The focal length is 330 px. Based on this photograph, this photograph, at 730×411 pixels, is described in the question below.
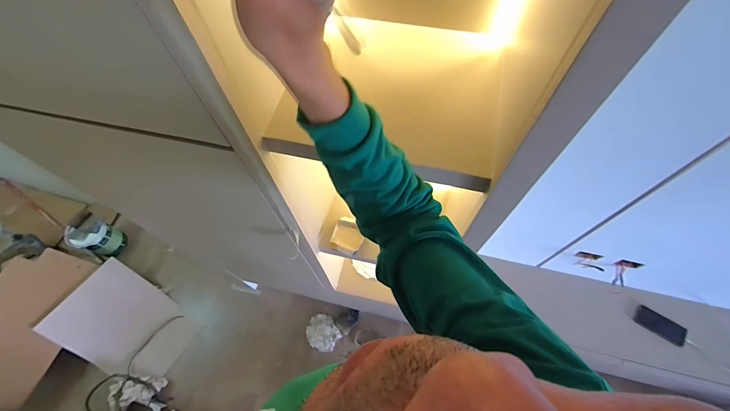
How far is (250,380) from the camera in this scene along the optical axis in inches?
65.31

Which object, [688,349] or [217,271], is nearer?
[688,349]

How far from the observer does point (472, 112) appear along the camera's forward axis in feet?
1.642

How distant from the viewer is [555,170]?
3.700ft

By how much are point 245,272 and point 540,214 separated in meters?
1.430

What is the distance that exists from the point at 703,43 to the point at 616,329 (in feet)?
3.768

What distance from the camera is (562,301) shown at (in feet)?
4.545

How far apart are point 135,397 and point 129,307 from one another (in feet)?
1.438

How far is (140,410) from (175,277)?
0.630 m

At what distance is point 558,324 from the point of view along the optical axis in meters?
1.418

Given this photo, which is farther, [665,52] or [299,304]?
[299,304]

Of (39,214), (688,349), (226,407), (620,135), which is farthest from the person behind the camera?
(39,214)

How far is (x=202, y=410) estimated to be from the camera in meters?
1.584

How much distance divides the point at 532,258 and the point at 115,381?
1985mm

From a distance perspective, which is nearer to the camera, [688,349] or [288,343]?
[688,349]

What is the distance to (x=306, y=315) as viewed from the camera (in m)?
1.744

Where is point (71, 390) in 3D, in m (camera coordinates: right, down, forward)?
(-1.403, 0.886, 1.558)

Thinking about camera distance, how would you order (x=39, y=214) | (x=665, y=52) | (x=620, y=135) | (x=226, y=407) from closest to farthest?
(x=665, y=52) → (x=620, y=135) → (x=226, y=407) → (x=39, y=214)

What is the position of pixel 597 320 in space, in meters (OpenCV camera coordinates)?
(0.947, 0.470, 1.328)

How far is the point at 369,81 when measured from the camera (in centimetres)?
63.2

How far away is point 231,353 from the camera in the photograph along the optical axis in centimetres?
168.1

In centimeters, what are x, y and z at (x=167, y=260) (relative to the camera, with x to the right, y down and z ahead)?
(-110.5, 30.8, 182.6)

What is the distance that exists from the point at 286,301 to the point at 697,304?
6.016ft
